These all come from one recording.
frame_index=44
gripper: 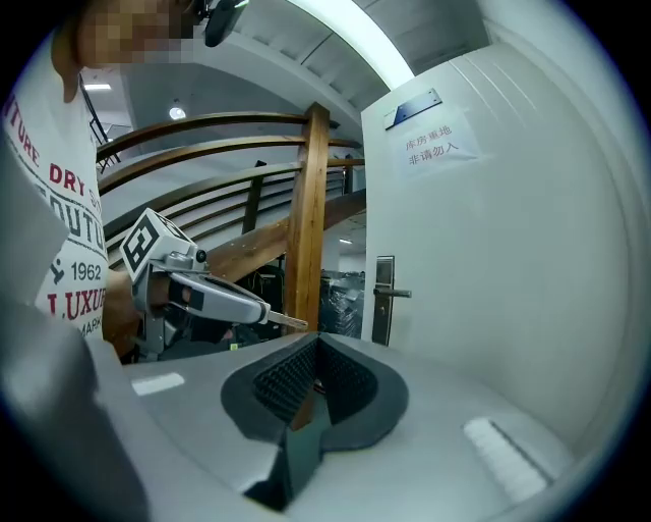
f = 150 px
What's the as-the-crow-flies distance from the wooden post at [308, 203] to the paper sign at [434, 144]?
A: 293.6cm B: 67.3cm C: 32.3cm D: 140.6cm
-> B
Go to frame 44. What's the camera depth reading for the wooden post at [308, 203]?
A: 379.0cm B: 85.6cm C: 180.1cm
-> B
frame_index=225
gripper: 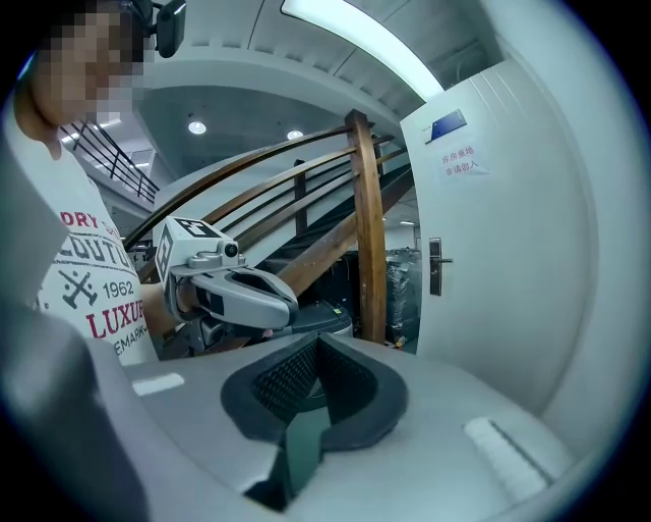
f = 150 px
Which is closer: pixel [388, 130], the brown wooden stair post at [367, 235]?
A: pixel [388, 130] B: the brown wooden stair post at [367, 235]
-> B
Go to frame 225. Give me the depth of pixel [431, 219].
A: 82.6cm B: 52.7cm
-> A
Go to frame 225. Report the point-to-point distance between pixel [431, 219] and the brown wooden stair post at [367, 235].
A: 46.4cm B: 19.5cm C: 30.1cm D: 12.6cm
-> A
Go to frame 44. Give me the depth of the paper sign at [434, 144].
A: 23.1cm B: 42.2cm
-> B
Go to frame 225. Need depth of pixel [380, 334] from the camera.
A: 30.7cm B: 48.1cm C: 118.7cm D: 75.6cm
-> C
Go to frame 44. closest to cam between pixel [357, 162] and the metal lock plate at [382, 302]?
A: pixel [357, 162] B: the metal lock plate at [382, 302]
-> B
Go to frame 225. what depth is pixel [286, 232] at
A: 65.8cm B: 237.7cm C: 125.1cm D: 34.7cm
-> B
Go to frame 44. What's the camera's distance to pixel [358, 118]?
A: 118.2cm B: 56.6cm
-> A
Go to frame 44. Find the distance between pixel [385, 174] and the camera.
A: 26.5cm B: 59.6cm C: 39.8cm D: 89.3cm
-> B
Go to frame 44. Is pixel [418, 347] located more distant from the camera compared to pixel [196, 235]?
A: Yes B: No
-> B
